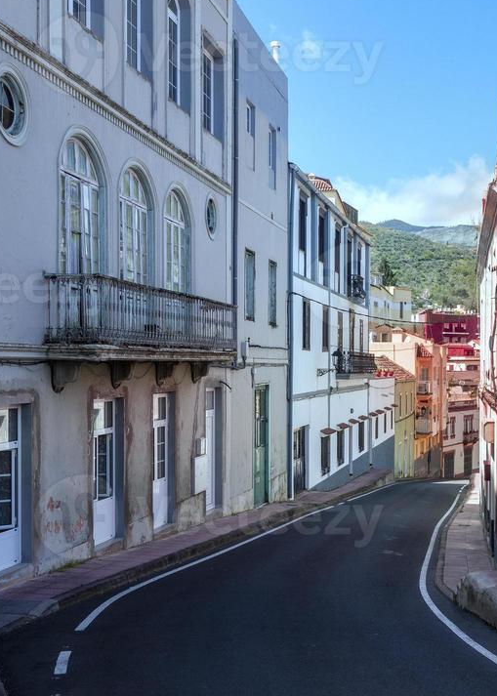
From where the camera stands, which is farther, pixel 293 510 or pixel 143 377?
pixel 293 510

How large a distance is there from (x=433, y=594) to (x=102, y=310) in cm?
594

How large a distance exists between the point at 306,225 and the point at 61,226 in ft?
57.6

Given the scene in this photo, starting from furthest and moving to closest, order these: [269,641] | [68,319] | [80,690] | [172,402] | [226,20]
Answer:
[226,20]
[172,402]
[68,319]
[269,641]
[80,690]

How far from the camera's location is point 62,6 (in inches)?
492

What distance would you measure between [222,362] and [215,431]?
6.23ft

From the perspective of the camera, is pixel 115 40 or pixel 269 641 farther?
pixel 115 40

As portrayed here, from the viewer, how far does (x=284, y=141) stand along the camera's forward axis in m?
26.2

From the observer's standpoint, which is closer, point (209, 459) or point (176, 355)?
point (176, 355)

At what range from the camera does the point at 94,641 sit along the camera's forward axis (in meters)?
8.76

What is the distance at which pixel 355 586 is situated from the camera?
12890mm

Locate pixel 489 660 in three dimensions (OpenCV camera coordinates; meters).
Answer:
(2.05, 2.66, 7.85)

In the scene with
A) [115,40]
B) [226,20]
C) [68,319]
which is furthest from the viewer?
[226,20]

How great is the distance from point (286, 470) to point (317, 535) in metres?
7.68

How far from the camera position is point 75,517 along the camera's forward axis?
13230 mm

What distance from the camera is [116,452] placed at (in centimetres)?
1509

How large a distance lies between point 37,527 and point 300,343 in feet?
56.0

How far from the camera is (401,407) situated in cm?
5122

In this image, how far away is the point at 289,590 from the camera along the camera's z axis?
12.2 meters

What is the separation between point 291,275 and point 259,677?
2056 cm

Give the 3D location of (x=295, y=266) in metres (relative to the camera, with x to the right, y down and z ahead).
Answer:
(1.44, -2.52, 27.93)

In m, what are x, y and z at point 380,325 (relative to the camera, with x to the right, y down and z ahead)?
(8.33, -1.42, 57.46)

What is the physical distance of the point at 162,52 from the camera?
16.8 meters
